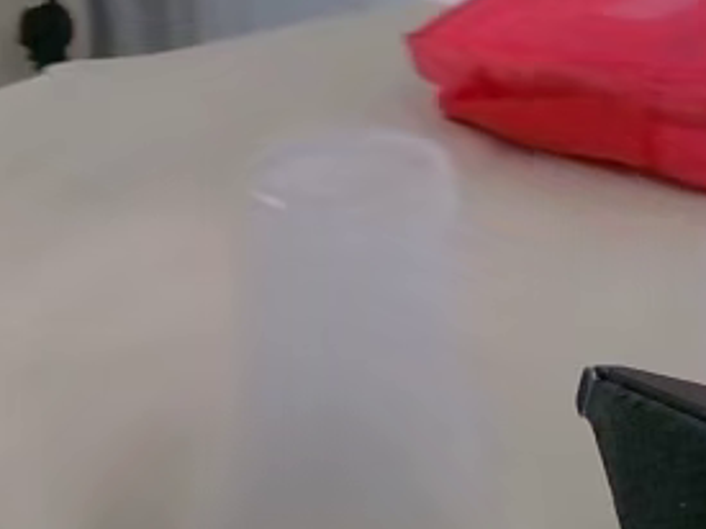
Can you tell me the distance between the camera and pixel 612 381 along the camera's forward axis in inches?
4.09

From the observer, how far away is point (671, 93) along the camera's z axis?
21.83 inches

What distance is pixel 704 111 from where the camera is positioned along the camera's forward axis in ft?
1.792

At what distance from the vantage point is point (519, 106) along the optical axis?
60.3 cm

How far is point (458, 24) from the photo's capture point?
68.3 cm

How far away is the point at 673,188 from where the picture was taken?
1.916 ft

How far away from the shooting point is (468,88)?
0.629 meters

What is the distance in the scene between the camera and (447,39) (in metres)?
0.660
